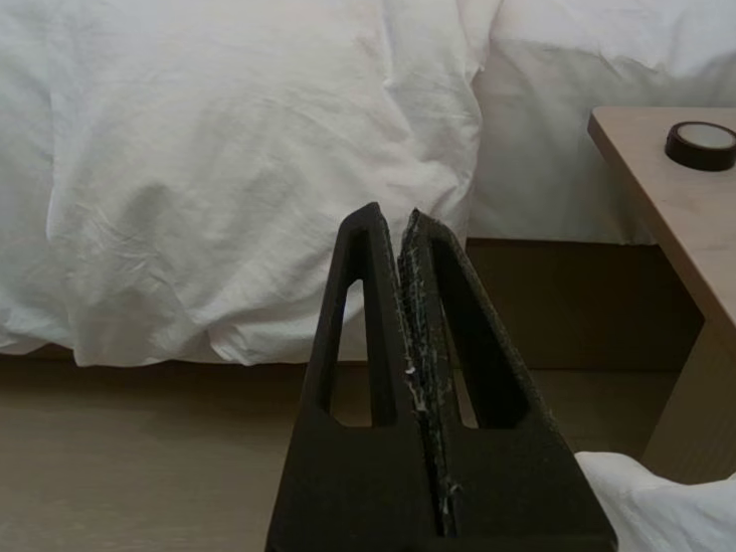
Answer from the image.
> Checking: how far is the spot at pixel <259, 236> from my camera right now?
0.568 meters.
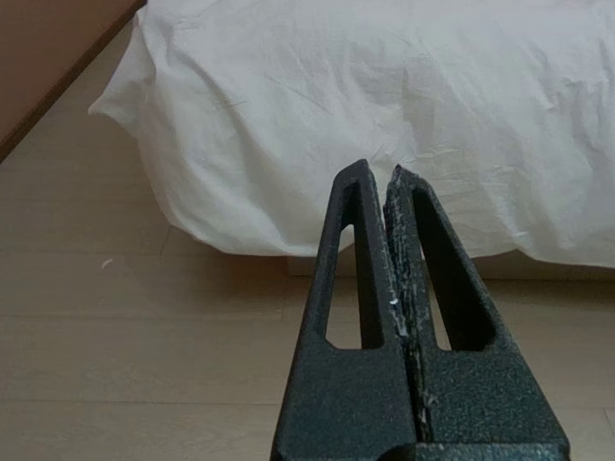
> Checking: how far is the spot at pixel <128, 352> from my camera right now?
1.108 meters.
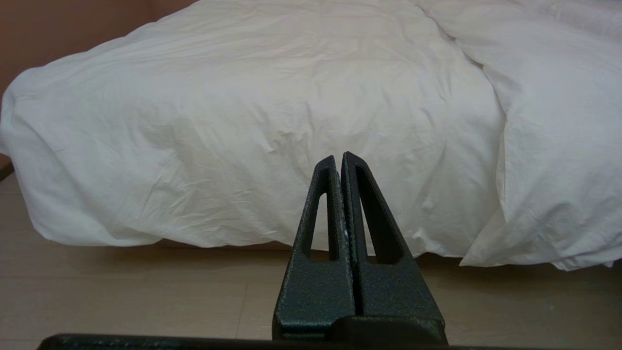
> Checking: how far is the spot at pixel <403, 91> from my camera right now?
0.739 meters.
